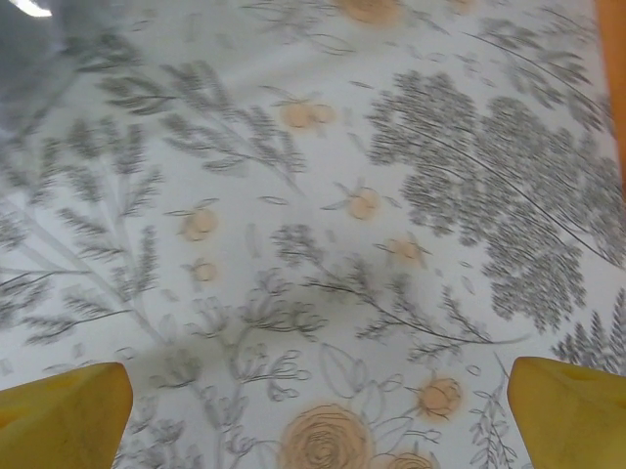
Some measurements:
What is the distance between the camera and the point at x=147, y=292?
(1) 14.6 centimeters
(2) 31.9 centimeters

1

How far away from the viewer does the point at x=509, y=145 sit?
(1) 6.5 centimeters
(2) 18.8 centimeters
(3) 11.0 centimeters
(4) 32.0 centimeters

2

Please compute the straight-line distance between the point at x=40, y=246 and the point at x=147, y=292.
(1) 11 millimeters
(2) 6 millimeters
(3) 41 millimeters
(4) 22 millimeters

3

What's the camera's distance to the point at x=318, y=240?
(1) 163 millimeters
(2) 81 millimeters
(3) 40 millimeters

1

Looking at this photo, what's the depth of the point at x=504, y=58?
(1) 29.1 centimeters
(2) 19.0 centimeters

2

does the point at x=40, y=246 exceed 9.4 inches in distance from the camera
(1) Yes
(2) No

2

